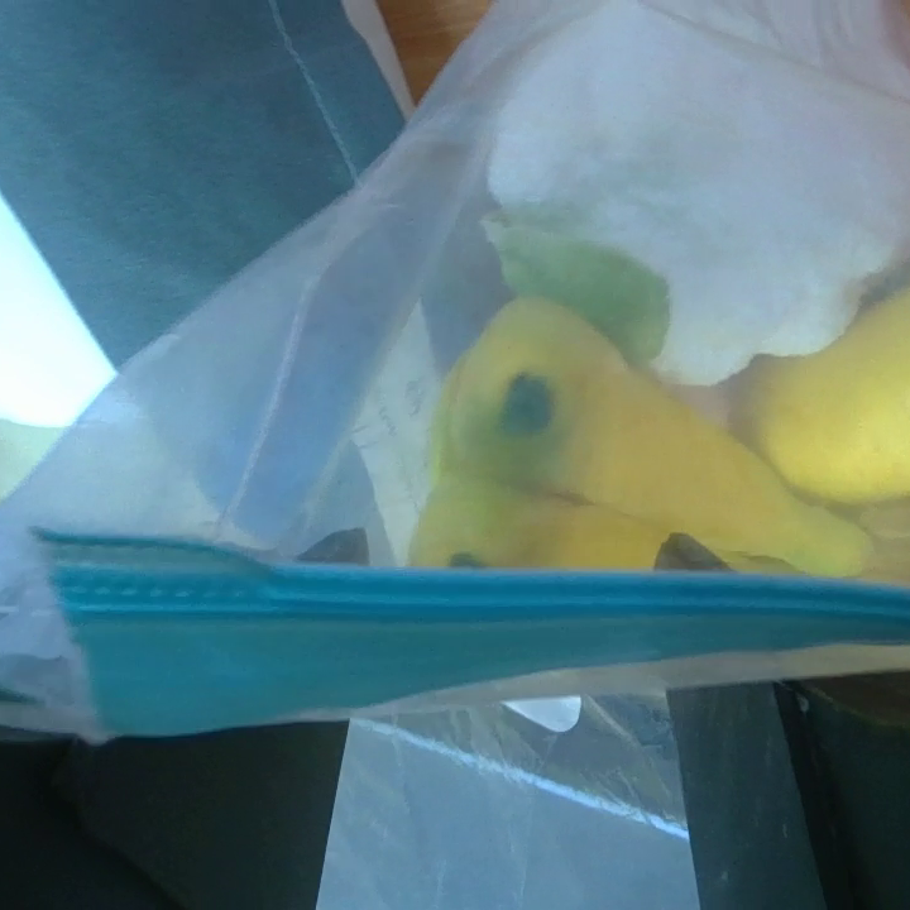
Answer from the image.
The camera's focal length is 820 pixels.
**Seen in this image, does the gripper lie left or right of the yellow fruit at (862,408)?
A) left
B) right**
A

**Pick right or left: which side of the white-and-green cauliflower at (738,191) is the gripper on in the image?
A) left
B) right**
A

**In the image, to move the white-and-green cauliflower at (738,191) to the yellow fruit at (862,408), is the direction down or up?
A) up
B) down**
B

